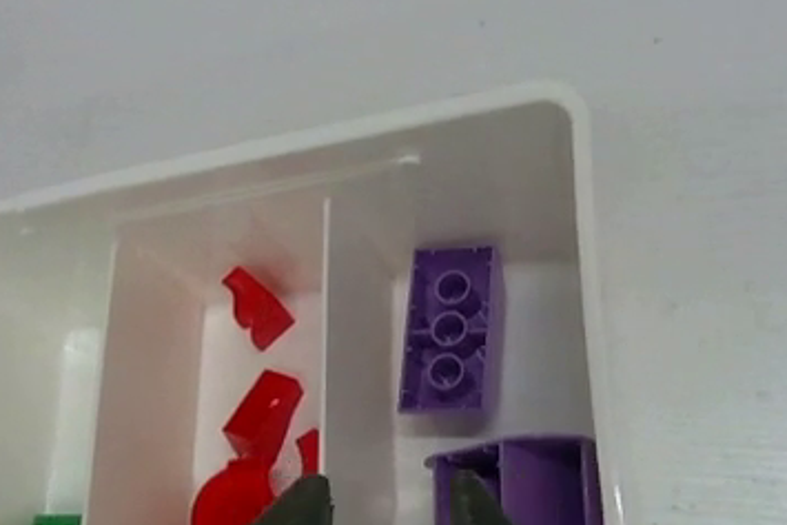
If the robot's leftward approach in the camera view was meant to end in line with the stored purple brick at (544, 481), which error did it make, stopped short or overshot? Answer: overshot
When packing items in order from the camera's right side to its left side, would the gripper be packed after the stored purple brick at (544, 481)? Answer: yes
